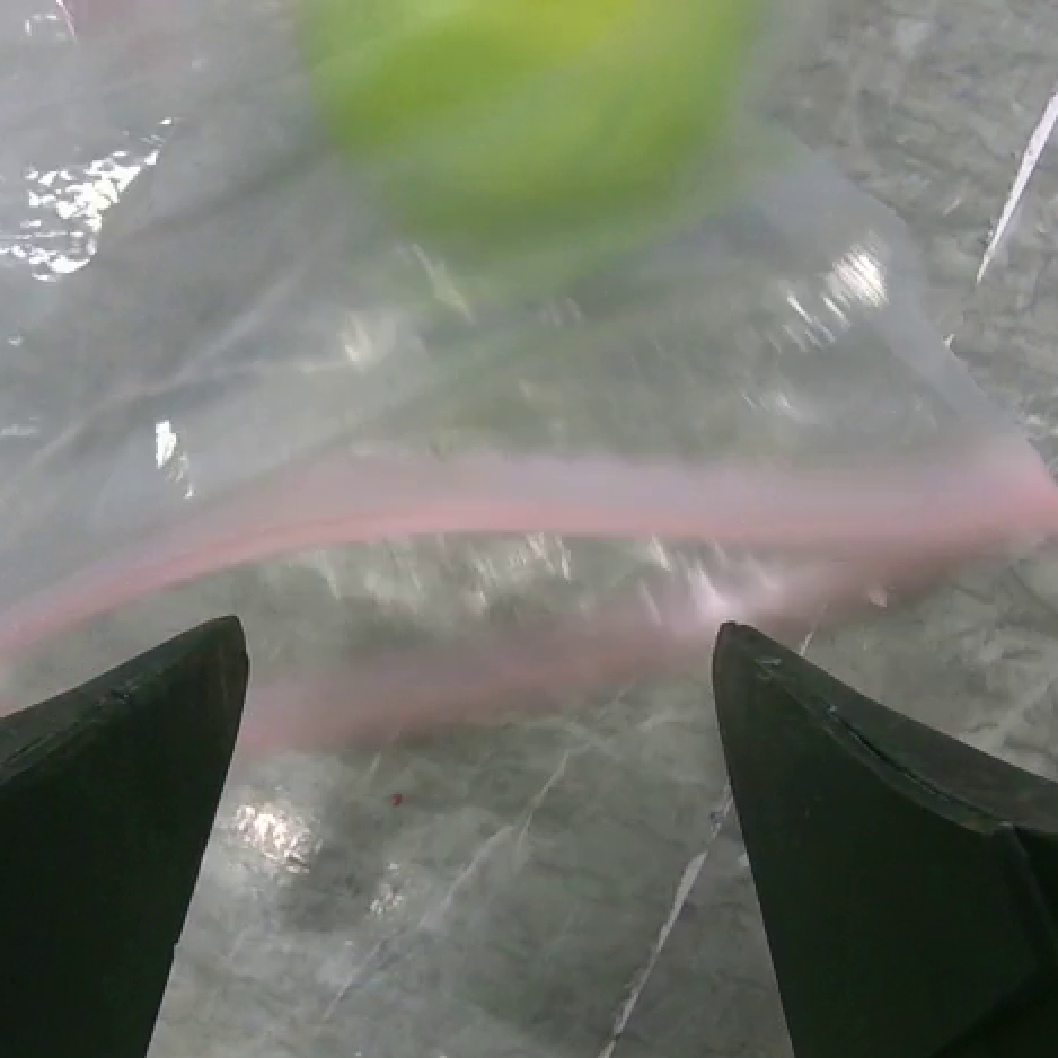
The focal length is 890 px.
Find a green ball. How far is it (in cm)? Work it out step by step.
Pixel: (501, 118)
Edge pixels: (325, 120), (732, 120)
Apparent size = 732 - 325 = 407 px
Physical size ≈ 9.9 cm
Depth = focal length * physical size / apparent size = 890 * 9.9 / 407 = 21.6 cm
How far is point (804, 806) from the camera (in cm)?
10.5
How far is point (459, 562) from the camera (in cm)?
19.4
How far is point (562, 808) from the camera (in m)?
0.182
